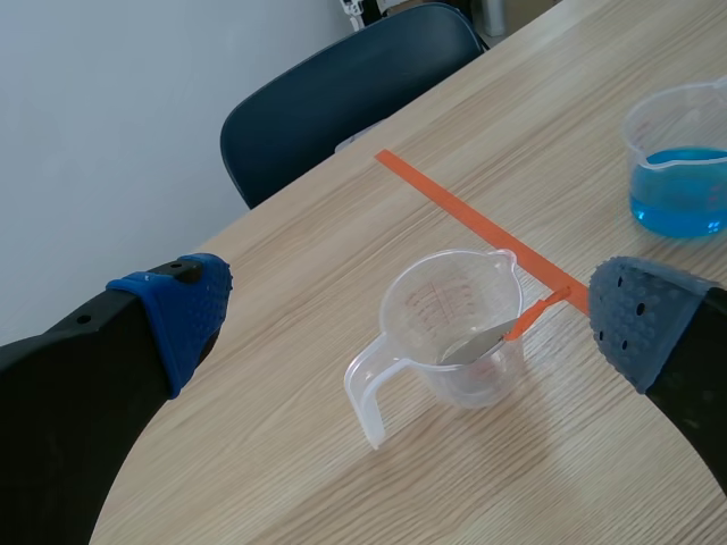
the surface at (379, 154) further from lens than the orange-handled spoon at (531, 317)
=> Yes
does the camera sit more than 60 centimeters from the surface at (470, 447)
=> No
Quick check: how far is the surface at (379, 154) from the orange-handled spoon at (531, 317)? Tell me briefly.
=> Straight line: 44.6 centimeters.
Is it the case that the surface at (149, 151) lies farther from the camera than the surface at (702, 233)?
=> Yes
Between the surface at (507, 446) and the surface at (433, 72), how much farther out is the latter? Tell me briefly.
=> Around 38.8 centimeters, I think.
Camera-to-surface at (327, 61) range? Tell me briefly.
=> 68.0 centimeters or so.
